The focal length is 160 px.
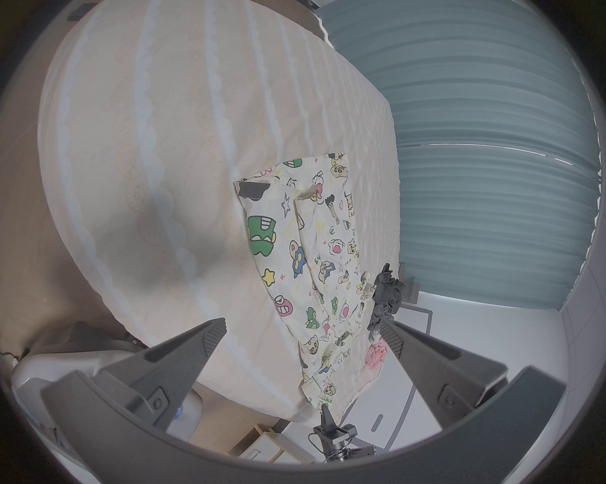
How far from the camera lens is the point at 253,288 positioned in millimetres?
194

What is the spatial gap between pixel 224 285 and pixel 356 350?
2.414 ft

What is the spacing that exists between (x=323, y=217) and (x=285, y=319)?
183 millimetres

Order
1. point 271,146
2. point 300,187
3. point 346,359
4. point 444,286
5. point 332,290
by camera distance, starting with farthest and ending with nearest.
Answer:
point 444,286 > point 346,359 > point 332,290 > point 300,187 > point 271,146

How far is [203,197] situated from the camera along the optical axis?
0.451ft

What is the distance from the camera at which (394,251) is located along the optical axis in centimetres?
111.1

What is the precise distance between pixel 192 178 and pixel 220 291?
0.118 m

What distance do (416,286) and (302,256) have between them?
85.25 inches

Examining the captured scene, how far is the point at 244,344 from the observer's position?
189mm

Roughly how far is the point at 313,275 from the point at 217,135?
24.4 centimetres

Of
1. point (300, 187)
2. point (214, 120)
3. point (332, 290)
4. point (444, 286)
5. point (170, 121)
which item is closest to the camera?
point (170, 121)

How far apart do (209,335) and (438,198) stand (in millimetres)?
1755

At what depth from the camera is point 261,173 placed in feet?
0.611

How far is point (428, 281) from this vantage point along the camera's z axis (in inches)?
65.51

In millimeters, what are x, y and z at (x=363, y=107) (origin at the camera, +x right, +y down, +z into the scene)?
(216, -479, 457)

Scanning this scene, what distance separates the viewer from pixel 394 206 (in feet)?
3.146

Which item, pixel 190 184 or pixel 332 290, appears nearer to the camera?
pixel 190 184

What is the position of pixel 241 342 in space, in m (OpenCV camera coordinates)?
(-0.080, 0.131, 0.185)

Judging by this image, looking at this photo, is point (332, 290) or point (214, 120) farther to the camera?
point (332, 290)

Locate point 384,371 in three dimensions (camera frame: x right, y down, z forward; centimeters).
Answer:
(70.7, 111.8, 107.9)

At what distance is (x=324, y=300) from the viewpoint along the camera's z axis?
31.7 cm

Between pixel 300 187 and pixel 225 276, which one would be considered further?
pixel 300 187

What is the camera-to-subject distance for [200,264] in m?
0.142
